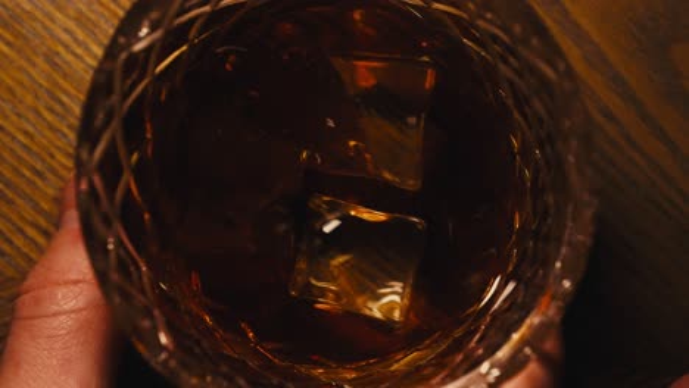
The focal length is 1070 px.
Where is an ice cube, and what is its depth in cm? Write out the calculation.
Location: (358, 259)
Opposite edges: (302, 240), (412, 278)
Size in the image = √((412 - 302)² + (278 - 240)²) = 116 px
Actual size ≈ 2.2 cm
Depth = focal length · actual size / size in the image = 1070 · 2.2 / 116 = 20.3 cm
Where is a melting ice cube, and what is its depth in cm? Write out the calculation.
Location: (382, 119)
Opposite edges: (373, 177), (392, 58)
Size in the image = √((392 - 373)² + (177 - 58)²) = 121 px
Actual size ≈ 2.3 cm
Depth = focal length · actual size / size in the image = 1070 · 2.3 / 121 = 20.3 cm
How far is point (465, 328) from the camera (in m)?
0.20
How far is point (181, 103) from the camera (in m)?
0.19
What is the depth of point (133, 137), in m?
0.18
